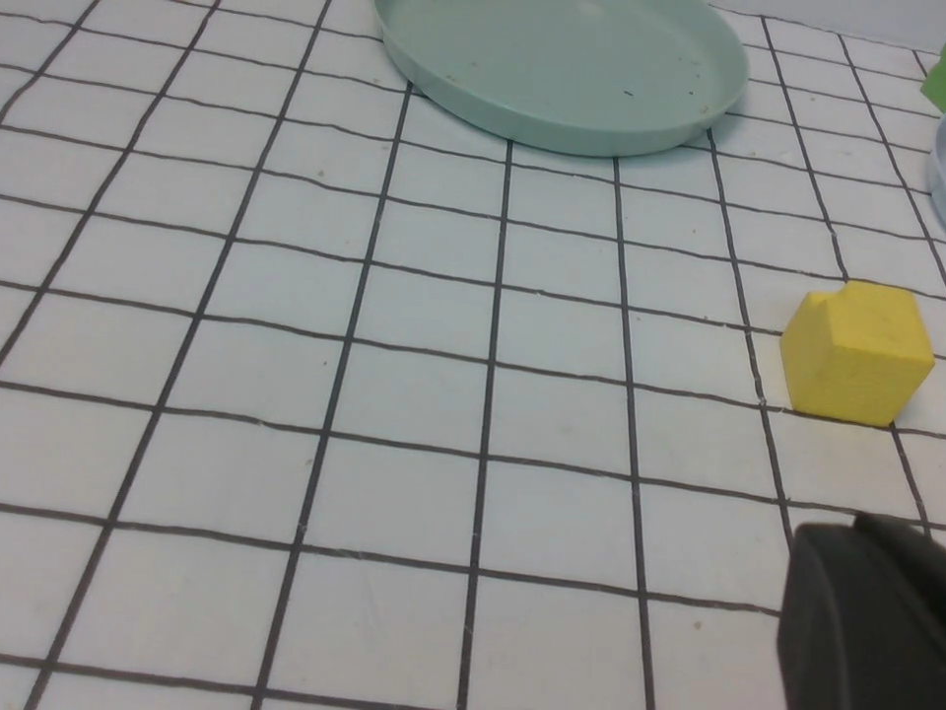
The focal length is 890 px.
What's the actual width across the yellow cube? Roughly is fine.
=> 5 cm
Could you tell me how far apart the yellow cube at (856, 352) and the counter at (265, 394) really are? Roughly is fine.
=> 18 cm
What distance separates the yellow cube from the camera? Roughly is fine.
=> 28 cm
